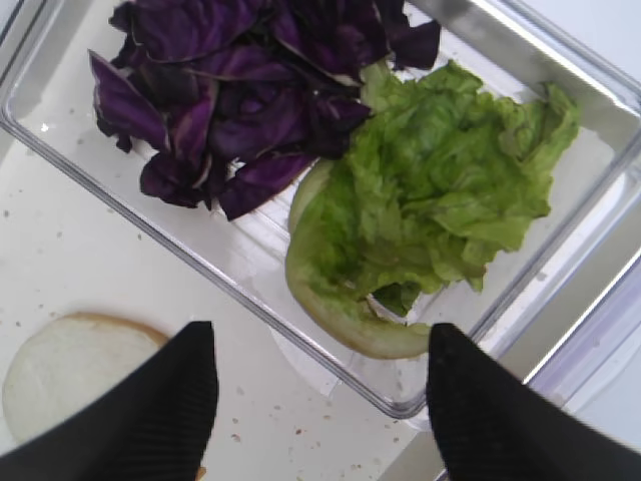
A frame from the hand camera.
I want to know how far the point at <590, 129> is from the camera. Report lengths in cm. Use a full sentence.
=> Looking through the camera, the point at <590, 129> is about 19.9 centimetres away.
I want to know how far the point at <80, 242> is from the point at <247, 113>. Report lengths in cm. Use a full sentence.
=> In the real scene, the point at <80, 242> and the point at <247, 113> are separated by 10.7 centimetres, point to point.
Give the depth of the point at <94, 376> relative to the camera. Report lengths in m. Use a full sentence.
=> From where the picture was taken, the point at <94, 376> is about 0.232 metres away.
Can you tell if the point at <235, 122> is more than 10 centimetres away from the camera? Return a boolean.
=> true
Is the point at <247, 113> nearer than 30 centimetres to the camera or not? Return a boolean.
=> true
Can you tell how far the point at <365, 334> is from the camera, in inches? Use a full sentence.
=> The camera sees the point at <365, 334> at a depth of 7.3 inches.
